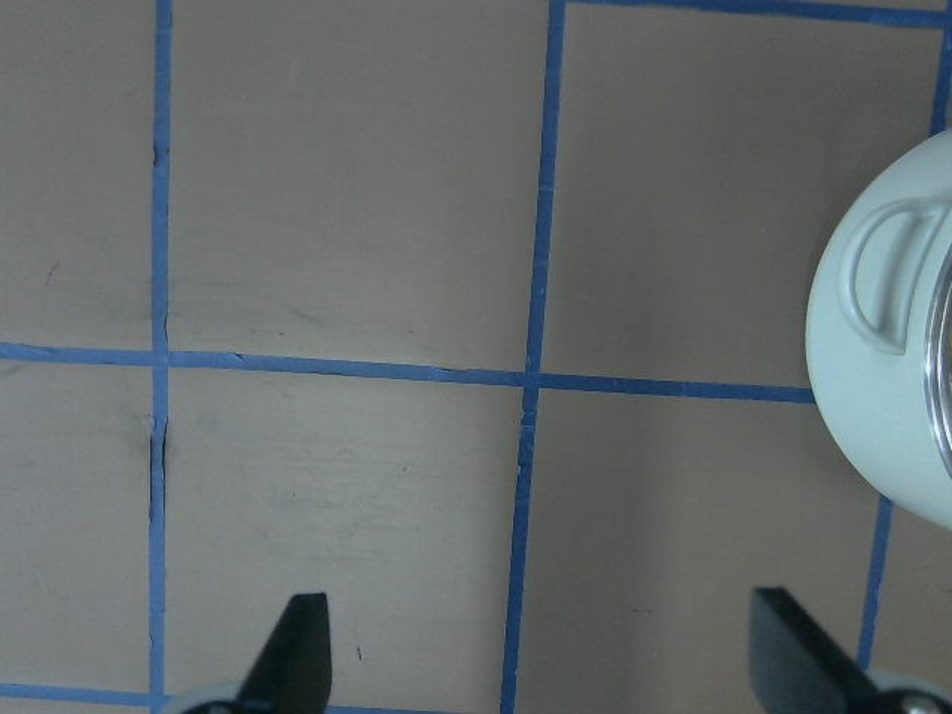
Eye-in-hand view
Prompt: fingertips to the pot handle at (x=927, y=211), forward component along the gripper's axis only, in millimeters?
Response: 179 mm along the approach axis.

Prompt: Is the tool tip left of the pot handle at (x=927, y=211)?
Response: Yes.

